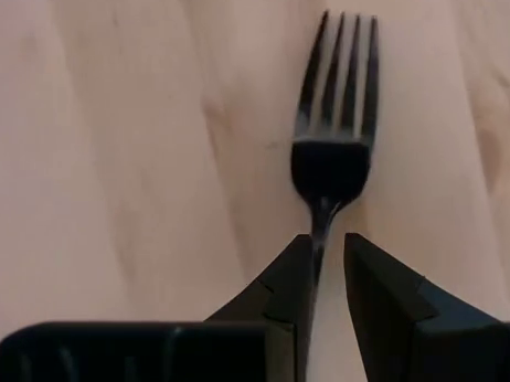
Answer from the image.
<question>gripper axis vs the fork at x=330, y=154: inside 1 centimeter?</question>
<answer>No</answer>
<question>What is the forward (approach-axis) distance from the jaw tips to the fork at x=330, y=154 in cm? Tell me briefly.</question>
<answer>Looks like 0.9 centimeters.</answer>
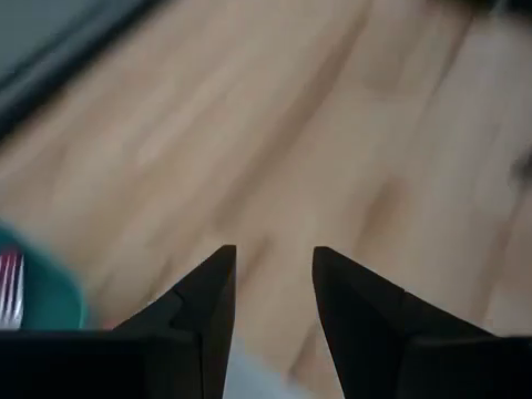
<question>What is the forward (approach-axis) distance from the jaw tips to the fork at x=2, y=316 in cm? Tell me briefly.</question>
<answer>Looks like 14.8 centimeters.</answer>
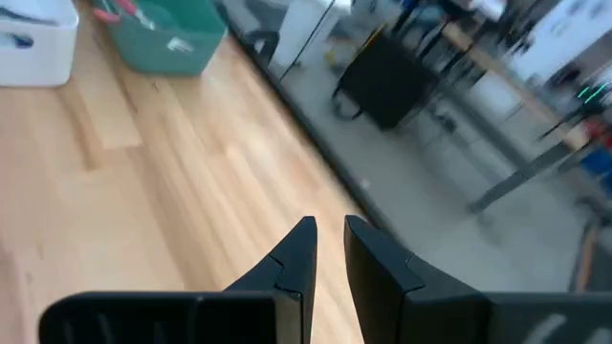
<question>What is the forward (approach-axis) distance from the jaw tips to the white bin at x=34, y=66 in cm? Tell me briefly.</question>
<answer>Looks like 23.9 centimeters.</answer>
